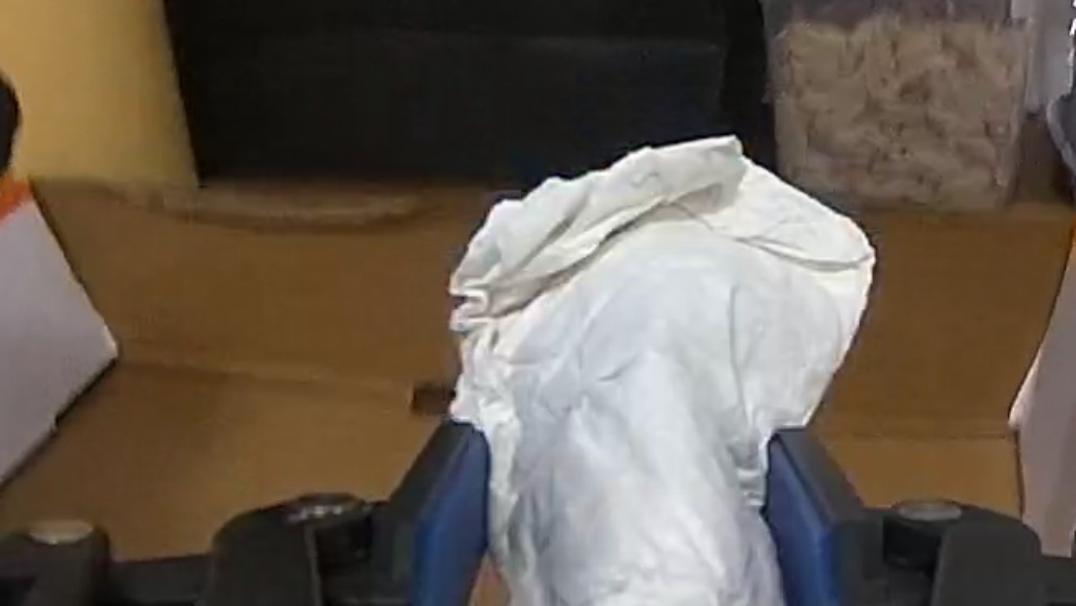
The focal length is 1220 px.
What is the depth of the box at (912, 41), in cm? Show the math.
True span ≈ 10.4 cm
Opposite edges: (768, 59), (1036, 26)
Span in the image = sqrt((1036 - 768)^2 + (59 - 26)^2) = 270 px
Depth = focal length * true span / span in the image = 1220 * 10.4 / 270 = 47.0 cm
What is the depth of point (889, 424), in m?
0.330
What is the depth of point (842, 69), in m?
0.454
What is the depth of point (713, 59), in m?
0.473
